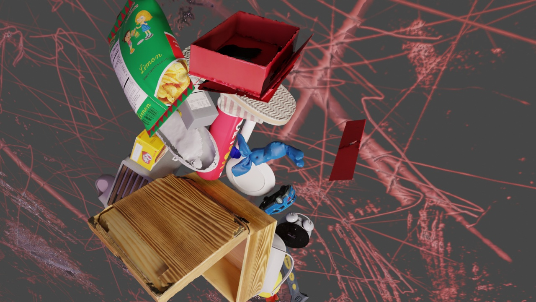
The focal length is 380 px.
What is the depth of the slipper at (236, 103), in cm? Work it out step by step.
Edge pixels: (185, 59), (296, 105)
Actual span parallel to the image plane ≈ 24.7 cm
Span in the image = √((296 − 185)² + (105 − 59)²) = 120 px
Distance from the camera = focal length × actual span ÷ span in the image = 380 × 24.7 ÷ 120 = 78.2 cm
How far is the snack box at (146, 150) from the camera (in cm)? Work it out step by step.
Edge pixels: (156, 134), (133, 161)
Actual span parallel to the image plane ≈ 8.7 cm
Span in the image = √((156 − 133)² + (161 − 134)²) = 35 px
Distance from the camera = focal length × actual span ÷ span in the image = 380 × 8.7 ÷ 35 = 94.5 cm
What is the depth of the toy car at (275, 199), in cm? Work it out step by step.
Edge pixels: (263, 210), (295, 190)
Actual span parallel to the image plane ≈ 9.7 cm
Span in the image = √((295 − 263)² + (210 − 190)²) = 38 px
Distance from the camera = focal length × actual span ÷ span in the image = 380 × 9.7 ÷ 38 = 97.0 cm
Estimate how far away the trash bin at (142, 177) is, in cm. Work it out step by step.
Edge pixels: (102, 202), (180, 162)
Actual span parallel to the image plane ≈ 24.0 cm
Span in the image = √((180 − 102)² + (202 − 162)²) = 88 px
Distance from the camera = focal length × actual span ÷ span in the image = 380 × 24.0 ÷ 88 = 103.6 cm
